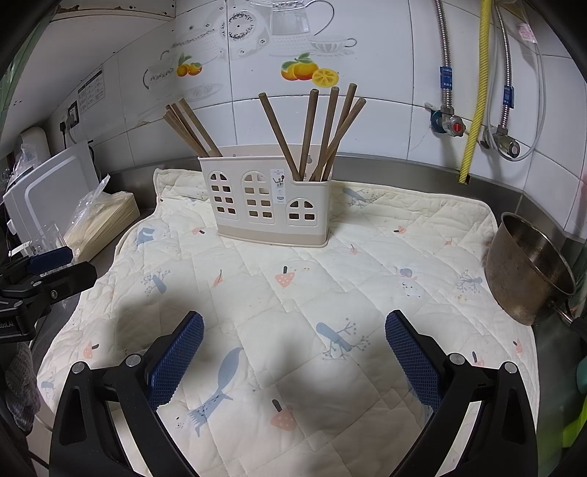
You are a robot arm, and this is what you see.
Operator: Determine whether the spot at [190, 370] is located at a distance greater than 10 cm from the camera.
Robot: Yes
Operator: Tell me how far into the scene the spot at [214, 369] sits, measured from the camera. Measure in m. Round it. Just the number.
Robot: 0.20
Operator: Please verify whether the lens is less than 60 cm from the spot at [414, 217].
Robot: Yes
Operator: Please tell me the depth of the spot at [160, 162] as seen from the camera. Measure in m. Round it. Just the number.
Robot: 0.45
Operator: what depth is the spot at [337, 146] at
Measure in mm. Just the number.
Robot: 231
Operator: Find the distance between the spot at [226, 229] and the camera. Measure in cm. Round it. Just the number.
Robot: 37
